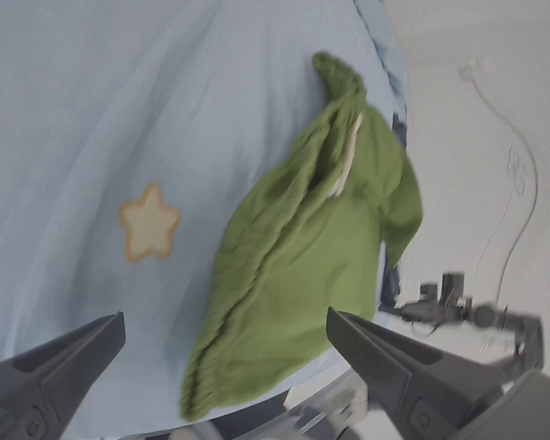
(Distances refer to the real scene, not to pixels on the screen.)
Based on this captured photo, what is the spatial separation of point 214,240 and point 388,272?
628 millimetres

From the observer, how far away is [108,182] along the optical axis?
0.256 ft

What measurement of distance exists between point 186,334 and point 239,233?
7.1 centimetres

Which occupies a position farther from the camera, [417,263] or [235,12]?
[417,263]

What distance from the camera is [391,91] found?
76.9 centimetres

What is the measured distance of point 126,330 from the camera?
8.8 cm

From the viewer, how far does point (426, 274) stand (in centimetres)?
87.0

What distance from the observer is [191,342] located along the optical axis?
12.1 centimetres

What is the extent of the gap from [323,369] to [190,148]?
0.38 m

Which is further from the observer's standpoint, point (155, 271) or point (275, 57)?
point (275, 57)

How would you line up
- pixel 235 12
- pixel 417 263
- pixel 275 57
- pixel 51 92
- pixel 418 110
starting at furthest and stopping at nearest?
1. pixel 418 110
2. pixel 417 263
3. pixel 275 57
4. pixel 235 12
5. pixel 51 92

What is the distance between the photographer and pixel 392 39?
2.050 ft

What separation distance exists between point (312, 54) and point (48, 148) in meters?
0.28

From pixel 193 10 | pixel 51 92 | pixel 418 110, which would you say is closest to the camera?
pixel 51 92

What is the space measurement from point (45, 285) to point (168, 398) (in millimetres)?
105

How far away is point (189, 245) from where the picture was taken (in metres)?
0.12

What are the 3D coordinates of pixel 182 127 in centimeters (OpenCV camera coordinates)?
(-4.9, -5.1, 10.8)

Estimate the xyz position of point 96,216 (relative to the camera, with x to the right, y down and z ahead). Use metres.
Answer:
(-0.075, 0.000, 0.075)

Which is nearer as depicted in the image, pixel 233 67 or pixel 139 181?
pixel 139 181

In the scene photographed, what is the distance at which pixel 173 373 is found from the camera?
11.1 centimetres

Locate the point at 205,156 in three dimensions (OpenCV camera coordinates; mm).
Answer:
(-40, -38, 123)

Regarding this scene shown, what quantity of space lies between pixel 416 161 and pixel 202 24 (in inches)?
47.62

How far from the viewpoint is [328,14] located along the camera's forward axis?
29.1 cm
